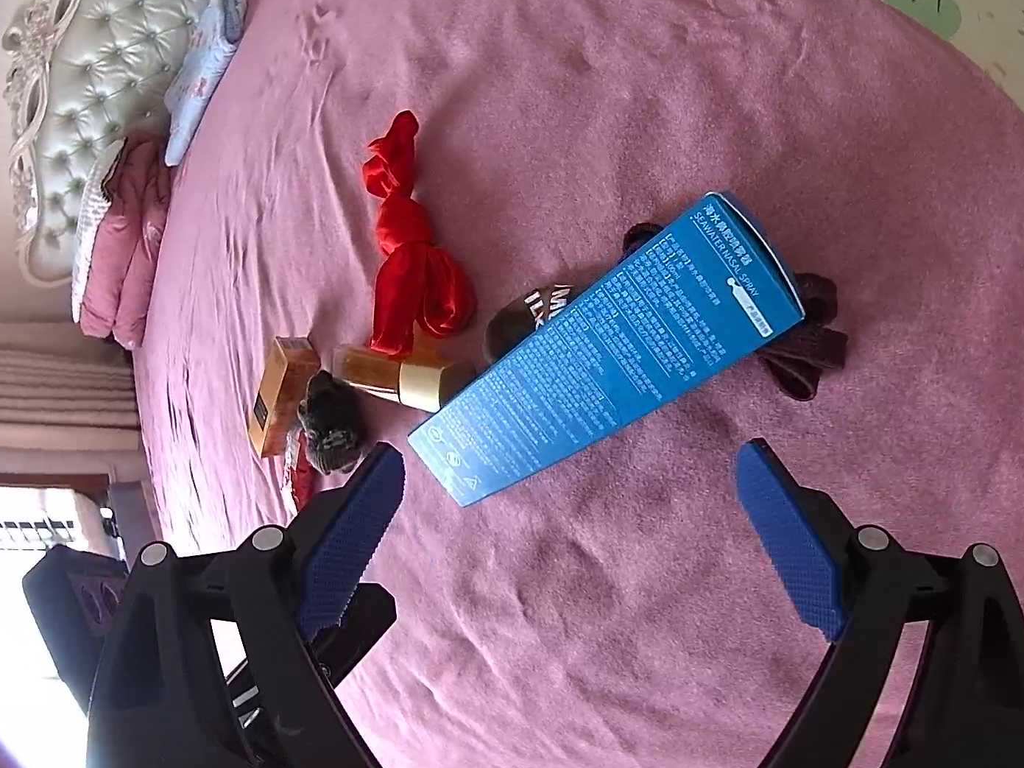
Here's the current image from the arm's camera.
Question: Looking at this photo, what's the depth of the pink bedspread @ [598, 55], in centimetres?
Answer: About 23.5 centimetres from the camera.

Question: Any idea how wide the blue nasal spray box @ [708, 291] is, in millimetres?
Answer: That'd be about 44 millimetres.

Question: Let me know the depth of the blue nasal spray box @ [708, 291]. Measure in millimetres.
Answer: 127 millimetres, roughly.

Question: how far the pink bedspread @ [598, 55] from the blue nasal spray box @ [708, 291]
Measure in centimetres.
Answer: My estimate is 18.6 centimetres.

